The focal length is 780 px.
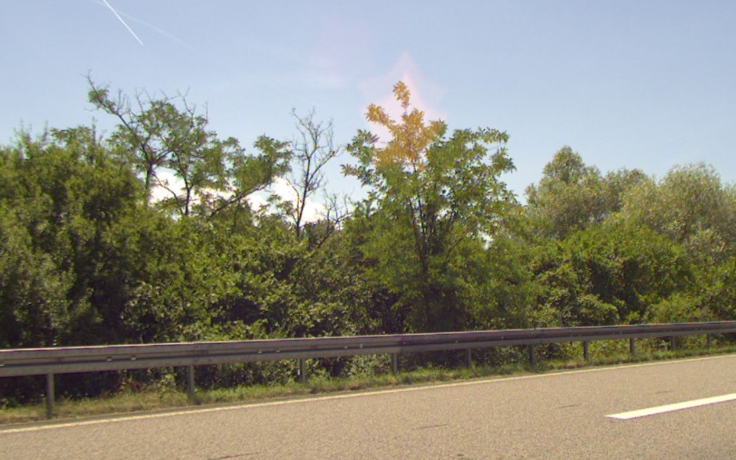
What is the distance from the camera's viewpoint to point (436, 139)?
20.0 metres

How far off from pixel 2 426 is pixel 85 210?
5.22 meters

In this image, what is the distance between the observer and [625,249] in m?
25.4

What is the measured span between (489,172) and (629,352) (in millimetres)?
5289

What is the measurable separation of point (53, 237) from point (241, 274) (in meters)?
4.41

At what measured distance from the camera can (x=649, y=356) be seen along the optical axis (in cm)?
1797

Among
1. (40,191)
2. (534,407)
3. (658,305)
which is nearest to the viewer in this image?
(534,407)

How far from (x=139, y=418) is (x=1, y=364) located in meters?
1.79

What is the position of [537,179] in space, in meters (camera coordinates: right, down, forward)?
(12.46, -3.56, 57.85)

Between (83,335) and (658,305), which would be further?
(658,305)

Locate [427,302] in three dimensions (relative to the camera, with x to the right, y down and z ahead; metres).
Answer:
(1.32, 1.54, 17.29)

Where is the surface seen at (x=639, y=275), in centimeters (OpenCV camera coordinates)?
(921, 149, 2643)

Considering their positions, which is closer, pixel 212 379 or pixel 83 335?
pixel 83 335

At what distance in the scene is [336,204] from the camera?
66.1ft

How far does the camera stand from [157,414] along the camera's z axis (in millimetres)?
9286

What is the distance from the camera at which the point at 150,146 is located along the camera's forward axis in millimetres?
21557

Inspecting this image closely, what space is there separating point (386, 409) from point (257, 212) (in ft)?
63.0

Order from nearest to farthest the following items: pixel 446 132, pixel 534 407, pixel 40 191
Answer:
pixel 534 407 → pixel 40 191 → pixel 446 132

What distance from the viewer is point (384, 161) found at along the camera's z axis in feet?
57.3

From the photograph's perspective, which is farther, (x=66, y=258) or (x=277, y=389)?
(x=66, y=258)

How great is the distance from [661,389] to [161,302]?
835cm

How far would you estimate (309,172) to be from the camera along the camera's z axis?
20.2m

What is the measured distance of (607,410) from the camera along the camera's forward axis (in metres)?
9.73
